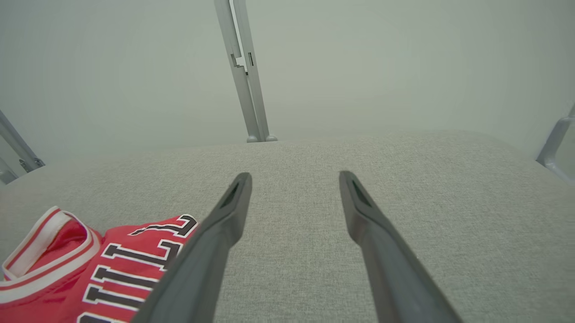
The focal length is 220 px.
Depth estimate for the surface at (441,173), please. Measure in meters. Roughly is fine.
0.30

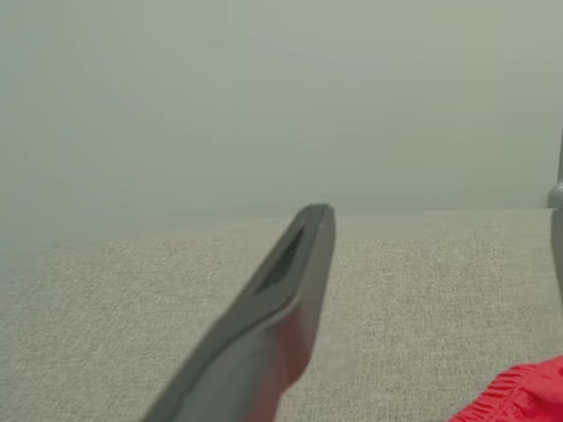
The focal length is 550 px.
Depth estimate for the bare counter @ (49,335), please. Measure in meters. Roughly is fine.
0.35

